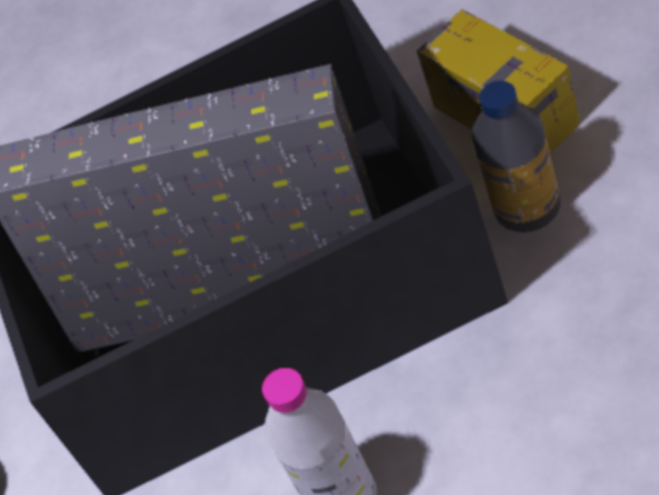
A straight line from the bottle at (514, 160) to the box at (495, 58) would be 0.14 meters long.
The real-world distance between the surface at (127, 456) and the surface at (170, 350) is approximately 0.13 meters.
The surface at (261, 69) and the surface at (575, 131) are 0.29 meters apart.
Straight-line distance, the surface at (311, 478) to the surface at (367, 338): 0.16 meters.
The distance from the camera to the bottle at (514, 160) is 1.32 meters.
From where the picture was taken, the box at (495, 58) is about 1.42 meters away.
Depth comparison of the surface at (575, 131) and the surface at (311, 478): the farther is the surface at (575, 131).
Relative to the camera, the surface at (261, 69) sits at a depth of 1.41 meters.
